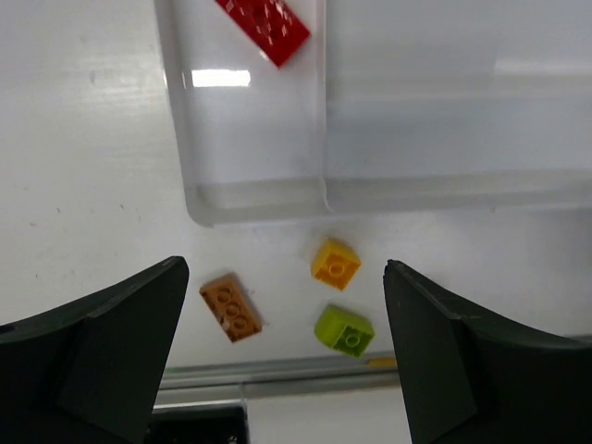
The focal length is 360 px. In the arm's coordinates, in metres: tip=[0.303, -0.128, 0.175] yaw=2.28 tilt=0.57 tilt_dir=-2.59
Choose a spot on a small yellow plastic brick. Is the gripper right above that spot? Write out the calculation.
Small yellow plastic brick: at (336, 264)
Going straight down, the gripper lands at: (271, 184)
Error right in the picture ≈ 0.053 m
Error up in the picture ≈ -0.067 m
Picture right, in the arm's axes = (cos(yaw), sin(yaw)) = (cos(2.28), sin(2.28)) = (-0.651, 0.759)
Picture up, in the arm's axes = (-sin(yaw), cos(yaw)) = (-0.759, -0.651)
Move = error right · picture right + error up · picture up = 0.053 · (-0.651, 0.759) + (-0.067) · (-0.759, -0.651) = (0.016, 0.084) m
New position = tip + move = (0.303, -0.128) + (0.016, 0.084) = (0.319, -0.044) m
Distance to move = √(0.016² + 0.084²) = 0.086 m
Lined up (within 0.02 m)? 0.086 ≥ 0.02, so no
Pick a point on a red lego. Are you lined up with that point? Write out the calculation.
Red lego: at (268, 20)
Going straight down, the gripper lands at: (271, 184)
Error right in the picture ≈ 0.000 m
Error up in the picture ≈ 0.115 m
Picture right, in the arm's axes = (cos(yaw), sin(yaw)) = (cos(2.28), sin(2.28)) = (-0.651, 0.759)
Picture up, in the arm's axes = (-sin(yaw), cos(yaw)) = (-0.759, -0.651)
Move = error right · picture right + error up · picture up = 0.000 · (-0.651, 0.759) + 0.115 · (-0.759, -0.651) = (-0.087, -0.075) m
New position = tip + move = (0.303, -0.128) + (-0.087, -0.075) = (0.216, -0.203) m
Distance to move = √((-0.087)² + (-0.075)²) = 0.115 m
Lined up (within 0.02 m)? 0.115 ≥ 0.02, so no
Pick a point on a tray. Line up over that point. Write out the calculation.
Tray: at (413, 105)
Going straight down, the gripper lands at: (271, 184)
Error right in the picture ≈ 0.112 m
Error up in the picture ≈ 0.062 m
Picture right, in the arm's axes = (cos(yaw), sin(yaw)) = (cos(2.28), sin(2.28)) = (-0.651, 0.759)
Picture up, in the arm's axes = (-sin(yaw), cos(yaw)) = (-0.759, -0.651)
Move = error right · picture right + error up · picture up = 0.112 · (-0.651, 0.759) + 0.062 · (-0.759, -0.651) = (-0.120, 0.045) m
New position = tip + move = (0.303, -0.128) + (-0.120, 0.045) = (0.183, -0.083) m
Distance to move = √((-0.120)² + 0.045²) = 0.128 m
Lined up already (within 0.02 m)? 0.128 ≥ 0.02, so no
